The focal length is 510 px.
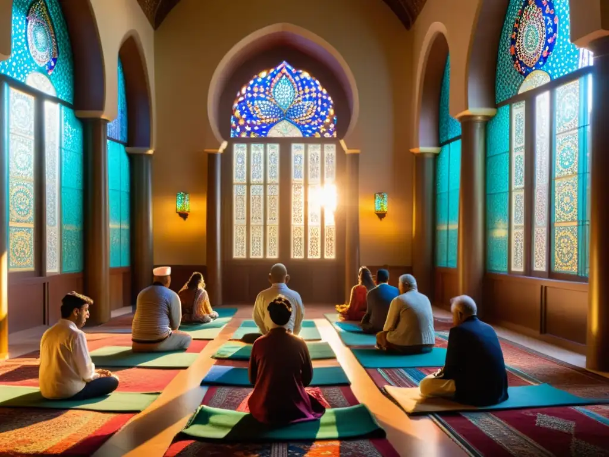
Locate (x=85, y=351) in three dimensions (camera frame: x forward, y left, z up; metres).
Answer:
(3.66, 1.56, -0.88)

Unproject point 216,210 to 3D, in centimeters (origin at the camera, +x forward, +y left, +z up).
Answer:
(927, 158, 32)

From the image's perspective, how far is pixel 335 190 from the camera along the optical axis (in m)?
9.74

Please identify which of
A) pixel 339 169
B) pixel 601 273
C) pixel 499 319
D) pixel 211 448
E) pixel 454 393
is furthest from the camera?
pixel 339 169

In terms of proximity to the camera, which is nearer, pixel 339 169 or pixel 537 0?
pixel 537 0

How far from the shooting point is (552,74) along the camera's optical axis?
599 cm

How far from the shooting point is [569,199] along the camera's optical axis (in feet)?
18.4

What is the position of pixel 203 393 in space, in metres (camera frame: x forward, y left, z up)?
(4.01, 0.79, -1.28)

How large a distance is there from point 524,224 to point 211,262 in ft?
17.5

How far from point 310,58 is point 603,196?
21.9 ft

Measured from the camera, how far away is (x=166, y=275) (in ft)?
17.4

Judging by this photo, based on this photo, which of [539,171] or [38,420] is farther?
[539,171]

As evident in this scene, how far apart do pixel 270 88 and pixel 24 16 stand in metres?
4.55

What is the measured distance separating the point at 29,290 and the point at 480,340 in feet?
17.7

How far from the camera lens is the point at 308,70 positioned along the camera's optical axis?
9938mm

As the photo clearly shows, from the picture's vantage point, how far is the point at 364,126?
9.41m

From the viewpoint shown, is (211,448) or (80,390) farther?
(80,390)

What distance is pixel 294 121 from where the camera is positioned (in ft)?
32.3

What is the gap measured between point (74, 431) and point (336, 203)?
7.07 metres

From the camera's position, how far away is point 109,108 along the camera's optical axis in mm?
7375

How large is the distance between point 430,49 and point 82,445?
7839 mm

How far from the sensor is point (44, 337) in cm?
358

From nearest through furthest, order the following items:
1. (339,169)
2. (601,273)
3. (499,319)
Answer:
(601,273) → (499,319) → (339,169)
